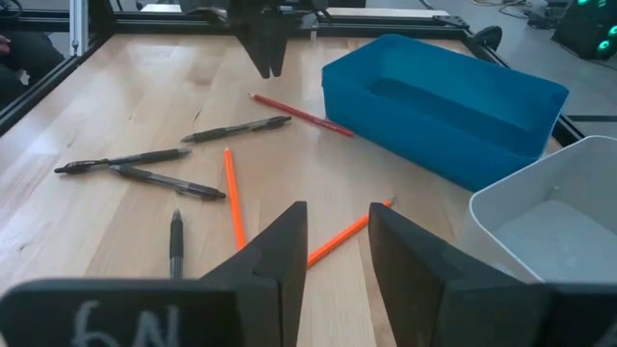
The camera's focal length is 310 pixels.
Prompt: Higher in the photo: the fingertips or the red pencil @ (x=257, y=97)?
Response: The red pencil @ (x=257, y=97)

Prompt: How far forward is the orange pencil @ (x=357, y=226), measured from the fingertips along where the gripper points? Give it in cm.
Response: 16.7 centimetres

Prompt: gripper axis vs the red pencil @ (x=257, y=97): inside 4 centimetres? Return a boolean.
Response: False

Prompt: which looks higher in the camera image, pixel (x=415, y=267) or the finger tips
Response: The finger tips

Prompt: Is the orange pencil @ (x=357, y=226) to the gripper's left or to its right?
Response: Right

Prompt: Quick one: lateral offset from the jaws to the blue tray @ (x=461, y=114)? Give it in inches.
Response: Right 8.3 inches

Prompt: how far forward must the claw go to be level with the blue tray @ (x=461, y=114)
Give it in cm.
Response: 35.5 centimetres

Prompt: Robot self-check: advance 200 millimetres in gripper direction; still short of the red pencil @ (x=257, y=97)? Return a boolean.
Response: True

